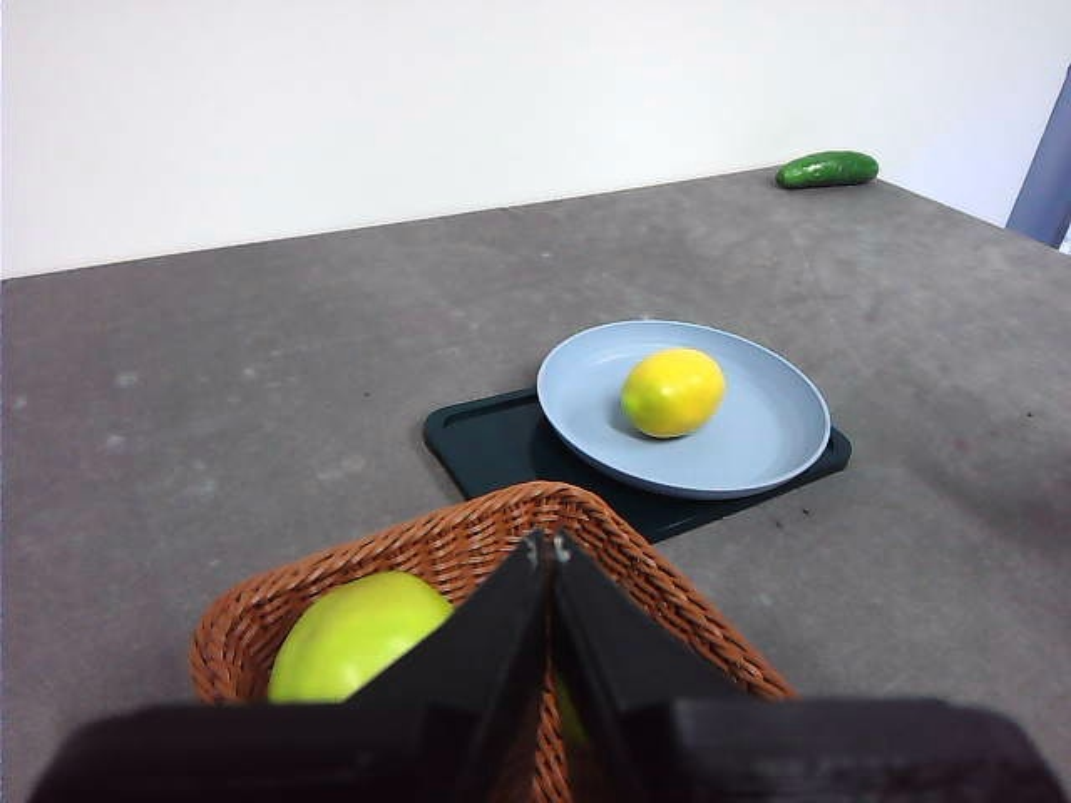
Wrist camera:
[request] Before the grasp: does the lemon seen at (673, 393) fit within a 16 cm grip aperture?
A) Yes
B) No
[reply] A
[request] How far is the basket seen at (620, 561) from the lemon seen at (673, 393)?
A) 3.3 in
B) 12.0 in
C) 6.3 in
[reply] C
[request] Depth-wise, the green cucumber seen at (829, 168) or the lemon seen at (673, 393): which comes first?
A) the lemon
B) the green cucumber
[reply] A
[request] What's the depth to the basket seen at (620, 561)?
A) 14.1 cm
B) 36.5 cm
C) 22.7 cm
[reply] B
